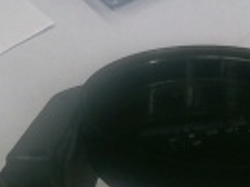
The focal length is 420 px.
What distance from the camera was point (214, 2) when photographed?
0.23 metres

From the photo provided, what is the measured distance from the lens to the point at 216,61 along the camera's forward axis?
0.305 ft

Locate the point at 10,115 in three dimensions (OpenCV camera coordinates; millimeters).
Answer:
(-45, 9, 171)

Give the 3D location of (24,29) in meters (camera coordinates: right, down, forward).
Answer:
(-0.046, -0.030, 0.199)

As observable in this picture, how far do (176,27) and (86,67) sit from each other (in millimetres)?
53

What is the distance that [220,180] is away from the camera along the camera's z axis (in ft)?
0.22

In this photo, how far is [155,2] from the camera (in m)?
0.22

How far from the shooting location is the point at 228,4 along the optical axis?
0.23 m

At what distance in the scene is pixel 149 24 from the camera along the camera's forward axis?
21.2cm

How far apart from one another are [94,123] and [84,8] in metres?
0.14

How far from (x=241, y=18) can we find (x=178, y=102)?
0.15 m

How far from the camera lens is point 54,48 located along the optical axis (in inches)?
7.67

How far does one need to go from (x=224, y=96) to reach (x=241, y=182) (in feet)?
0.10

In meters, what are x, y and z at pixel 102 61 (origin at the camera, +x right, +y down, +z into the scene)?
(-0.010, -0.014, 0.193)

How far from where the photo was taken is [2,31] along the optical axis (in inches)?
7.77

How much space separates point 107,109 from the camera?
8.5cm
